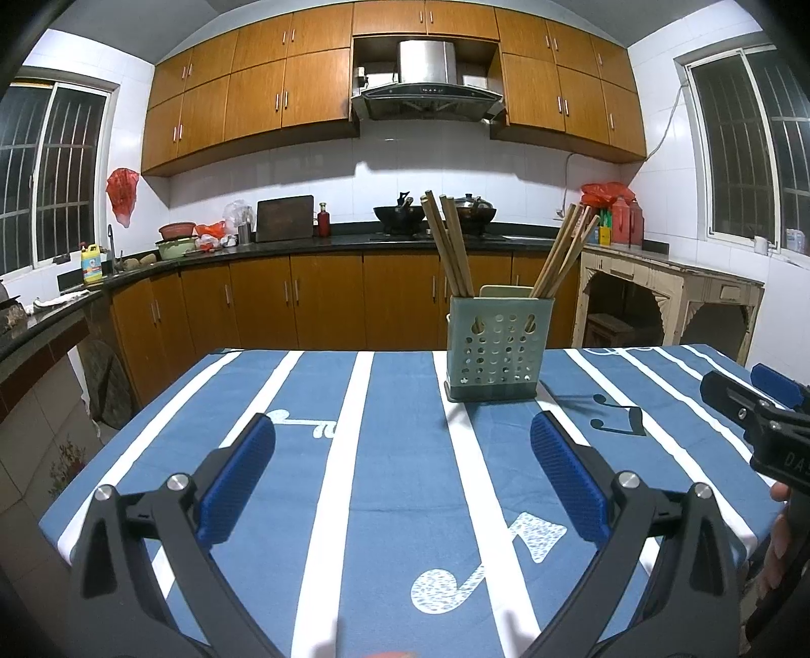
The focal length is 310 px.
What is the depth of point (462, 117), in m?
1.707
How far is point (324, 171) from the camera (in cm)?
188.7
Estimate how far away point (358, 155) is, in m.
1.856
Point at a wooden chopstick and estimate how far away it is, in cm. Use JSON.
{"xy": [451, 215], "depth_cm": 29.7}
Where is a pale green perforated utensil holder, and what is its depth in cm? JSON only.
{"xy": [499, 330], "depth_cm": 37.5}
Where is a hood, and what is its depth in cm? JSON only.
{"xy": [429, 90], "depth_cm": 133.5}
